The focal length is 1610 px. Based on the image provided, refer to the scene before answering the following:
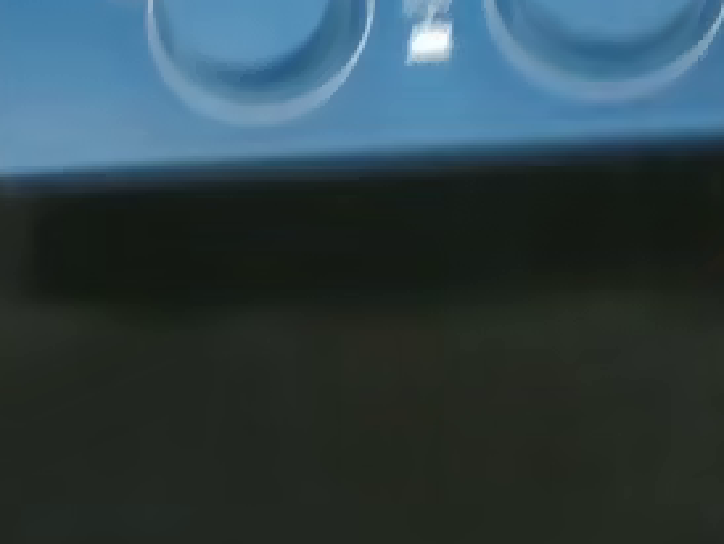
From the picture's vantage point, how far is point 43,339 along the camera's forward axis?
1.027ft

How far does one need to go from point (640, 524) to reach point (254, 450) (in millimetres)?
70

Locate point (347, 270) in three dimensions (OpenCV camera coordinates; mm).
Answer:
(-3, 0, 316)

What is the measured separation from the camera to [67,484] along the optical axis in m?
0.300

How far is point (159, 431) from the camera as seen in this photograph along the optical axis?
30.3cm

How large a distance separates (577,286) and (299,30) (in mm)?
75

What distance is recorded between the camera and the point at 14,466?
302 millimetres

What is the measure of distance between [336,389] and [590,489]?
1.95 inches

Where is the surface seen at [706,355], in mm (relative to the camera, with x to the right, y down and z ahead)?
(63, 15, 305)

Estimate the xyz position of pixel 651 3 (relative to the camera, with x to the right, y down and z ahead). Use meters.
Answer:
(0.048, -0.045, 0.278)

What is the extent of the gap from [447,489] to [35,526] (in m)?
0.077

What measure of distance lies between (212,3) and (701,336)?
0.109 m

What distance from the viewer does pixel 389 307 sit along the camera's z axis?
312 millimetres

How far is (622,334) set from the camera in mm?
308

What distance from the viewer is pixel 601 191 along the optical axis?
321 mm

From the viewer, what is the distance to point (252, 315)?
313mm

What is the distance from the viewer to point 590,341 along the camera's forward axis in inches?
12.10

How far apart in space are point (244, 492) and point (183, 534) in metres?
0.014
